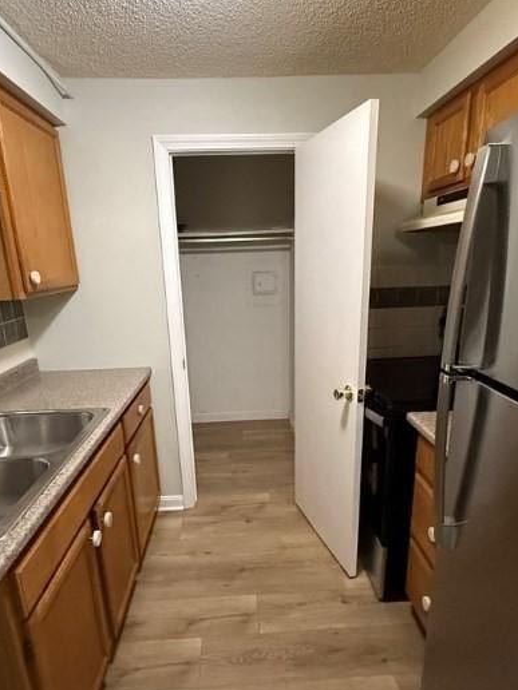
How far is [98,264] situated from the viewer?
6.93 feet

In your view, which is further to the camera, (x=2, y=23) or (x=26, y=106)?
(x=26, y=106)

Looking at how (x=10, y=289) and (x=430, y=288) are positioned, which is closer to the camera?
(x=10, y=289)

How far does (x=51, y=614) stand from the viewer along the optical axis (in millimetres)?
955

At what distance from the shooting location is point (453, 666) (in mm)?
890

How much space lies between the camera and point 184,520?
88.9 inches

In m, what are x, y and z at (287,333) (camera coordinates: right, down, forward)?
(0.25, -0.08, 3.61)

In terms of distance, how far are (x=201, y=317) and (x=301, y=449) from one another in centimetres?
174

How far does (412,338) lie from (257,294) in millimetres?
1585

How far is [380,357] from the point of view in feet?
7.42

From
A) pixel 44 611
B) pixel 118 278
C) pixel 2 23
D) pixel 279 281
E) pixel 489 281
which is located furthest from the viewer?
pixel 279 281

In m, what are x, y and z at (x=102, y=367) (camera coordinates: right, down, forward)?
(-0.88, 0.14, 2.21)

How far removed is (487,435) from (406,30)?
1.66 meters

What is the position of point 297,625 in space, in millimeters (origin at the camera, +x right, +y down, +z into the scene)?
(161, 1171, 1552)

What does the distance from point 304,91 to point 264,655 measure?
8.19ft

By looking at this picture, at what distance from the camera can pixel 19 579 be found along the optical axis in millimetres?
823

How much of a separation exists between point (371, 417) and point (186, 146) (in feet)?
5.16

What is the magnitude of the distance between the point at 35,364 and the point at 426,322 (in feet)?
7.14

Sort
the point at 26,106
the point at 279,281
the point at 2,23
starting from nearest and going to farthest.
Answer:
the point at 2,23 → the point at 26,106 → the point at 279,281

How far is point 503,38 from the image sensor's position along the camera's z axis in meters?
1.42

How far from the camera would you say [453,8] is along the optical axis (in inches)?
60.3

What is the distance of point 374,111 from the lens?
1.44 meters

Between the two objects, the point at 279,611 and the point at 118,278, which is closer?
the point at 279,611
